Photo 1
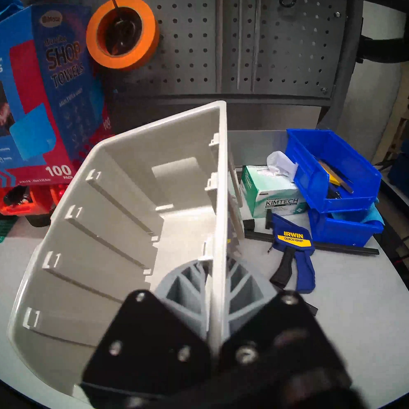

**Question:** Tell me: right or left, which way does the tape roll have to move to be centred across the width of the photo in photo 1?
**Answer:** Right

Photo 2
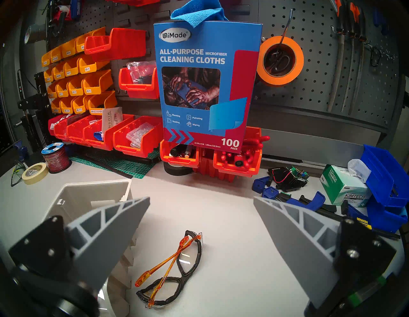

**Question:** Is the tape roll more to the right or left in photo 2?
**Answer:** Right

